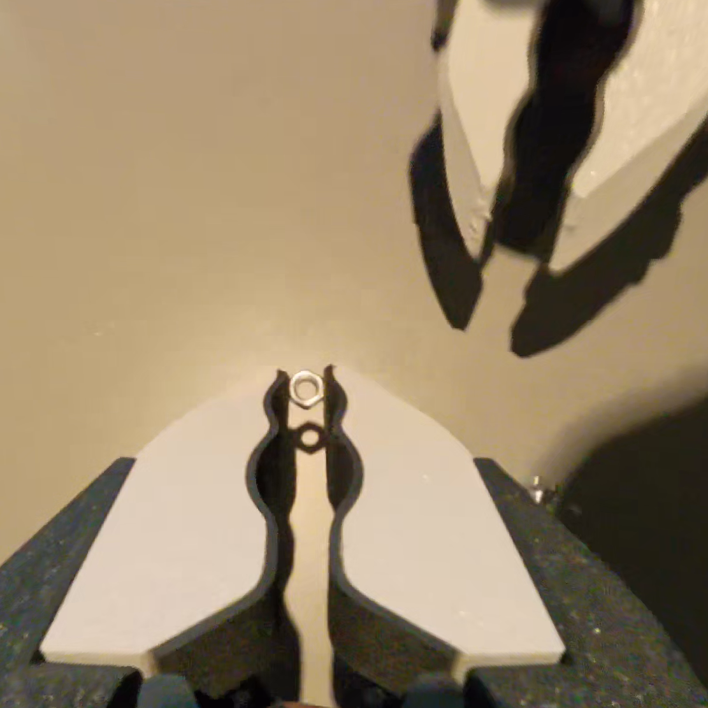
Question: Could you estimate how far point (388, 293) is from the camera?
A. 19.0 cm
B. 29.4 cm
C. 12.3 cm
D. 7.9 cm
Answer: A. 19.0 cm

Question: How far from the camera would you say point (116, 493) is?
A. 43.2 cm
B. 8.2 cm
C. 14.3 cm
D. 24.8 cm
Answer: B. 8.2 cm

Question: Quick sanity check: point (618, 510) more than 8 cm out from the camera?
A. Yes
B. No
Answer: A. Yes

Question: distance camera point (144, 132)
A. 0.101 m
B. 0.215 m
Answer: B. 0.215 m

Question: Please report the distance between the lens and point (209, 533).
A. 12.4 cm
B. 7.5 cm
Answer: B. 7.5 cm

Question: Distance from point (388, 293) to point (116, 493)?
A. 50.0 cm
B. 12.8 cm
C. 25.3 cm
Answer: B. 12.8 cm

